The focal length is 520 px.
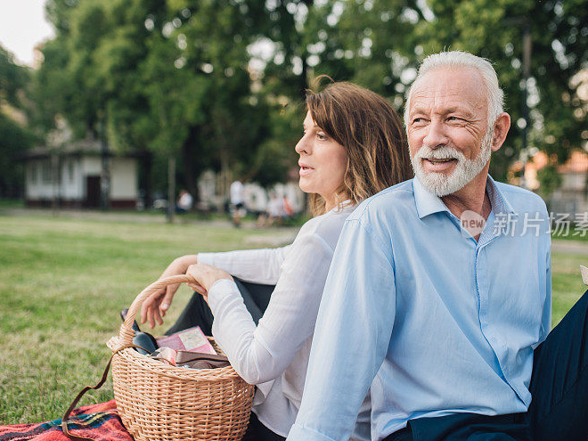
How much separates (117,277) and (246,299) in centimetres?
631

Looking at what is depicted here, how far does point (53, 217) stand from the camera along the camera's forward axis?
26813 mm

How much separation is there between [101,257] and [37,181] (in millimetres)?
32953

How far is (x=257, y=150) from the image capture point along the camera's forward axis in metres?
34.0

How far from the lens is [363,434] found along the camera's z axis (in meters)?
2.09

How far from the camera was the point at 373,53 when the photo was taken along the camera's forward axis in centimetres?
2359

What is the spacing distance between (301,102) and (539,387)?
66.9 inches

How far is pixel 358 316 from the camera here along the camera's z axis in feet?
5.73

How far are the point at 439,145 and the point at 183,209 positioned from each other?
29.1m

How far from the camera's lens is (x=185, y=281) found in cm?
252

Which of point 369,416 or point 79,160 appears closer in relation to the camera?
point 369,416

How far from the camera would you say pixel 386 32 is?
23.2 m

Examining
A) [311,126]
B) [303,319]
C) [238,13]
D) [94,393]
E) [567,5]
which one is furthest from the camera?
[238,13]

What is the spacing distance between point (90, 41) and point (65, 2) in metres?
8.70

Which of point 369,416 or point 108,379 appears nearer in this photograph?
point 369,416

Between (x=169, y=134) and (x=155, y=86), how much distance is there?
262 cm

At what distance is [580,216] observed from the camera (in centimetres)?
382

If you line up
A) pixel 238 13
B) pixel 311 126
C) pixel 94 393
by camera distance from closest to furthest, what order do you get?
pixel 311 126 → pixel 94 393 → pixel 238 13

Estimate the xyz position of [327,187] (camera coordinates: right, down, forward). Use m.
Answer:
(0.16, -0.15, 2.42)

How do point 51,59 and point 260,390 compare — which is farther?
point 51,59

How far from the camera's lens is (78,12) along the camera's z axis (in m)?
32.8

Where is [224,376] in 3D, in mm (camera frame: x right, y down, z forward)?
(-288, 643, 2159)

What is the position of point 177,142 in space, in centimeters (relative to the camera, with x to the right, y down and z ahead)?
(-569, -379, 2574)
